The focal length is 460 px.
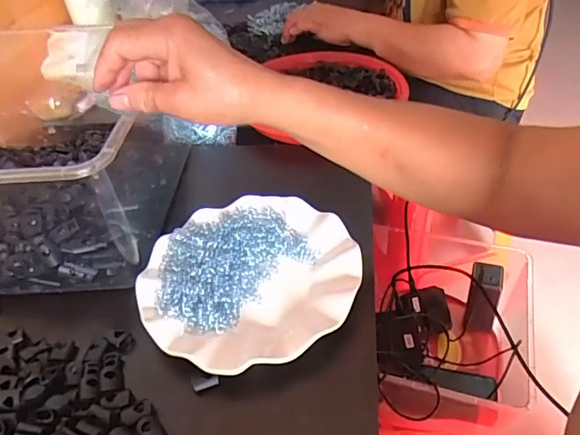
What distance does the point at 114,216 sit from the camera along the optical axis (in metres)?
0.417

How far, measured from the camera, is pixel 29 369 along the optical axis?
35.6cm

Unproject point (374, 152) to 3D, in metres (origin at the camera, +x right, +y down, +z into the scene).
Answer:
(0.065, -0.050, 0.354)

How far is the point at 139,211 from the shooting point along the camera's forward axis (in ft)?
1.420

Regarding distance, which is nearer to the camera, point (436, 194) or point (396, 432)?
point (436, 194)

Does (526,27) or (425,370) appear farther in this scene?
(526,27)

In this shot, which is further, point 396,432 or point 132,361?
point 396,432

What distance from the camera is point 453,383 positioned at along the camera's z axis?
72.2 cm

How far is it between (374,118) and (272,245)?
0.501 ft

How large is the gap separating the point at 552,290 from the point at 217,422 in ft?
1.508

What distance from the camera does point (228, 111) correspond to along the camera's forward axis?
32.5 cm

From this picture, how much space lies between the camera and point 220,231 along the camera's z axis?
43.2cm

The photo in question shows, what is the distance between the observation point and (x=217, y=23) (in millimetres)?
651

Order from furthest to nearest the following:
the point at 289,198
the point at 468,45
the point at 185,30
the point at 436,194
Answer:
the point at 468,45
the point at 289,198
the point at 436,194
the point at 185,30

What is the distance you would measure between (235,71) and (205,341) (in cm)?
19.9

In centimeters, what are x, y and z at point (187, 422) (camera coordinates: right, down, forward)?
(-7.2, 14.5, 33.4)

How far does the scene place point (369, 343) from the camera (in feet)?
1.266

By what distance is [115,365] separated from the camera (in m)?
0.364

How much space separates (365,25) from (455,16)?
0.485 feet

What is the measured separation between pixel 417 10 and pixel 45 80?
62.4 centimetres

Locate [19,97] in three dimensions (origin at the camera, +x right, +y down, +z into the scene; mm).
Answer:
(-396, -177, 715)

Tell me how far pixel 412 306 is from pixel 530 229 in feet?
1.459

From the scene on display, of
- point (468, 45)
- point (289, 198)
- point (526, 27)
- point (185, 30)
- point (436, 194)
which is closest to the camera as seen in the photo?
point (185, 30)
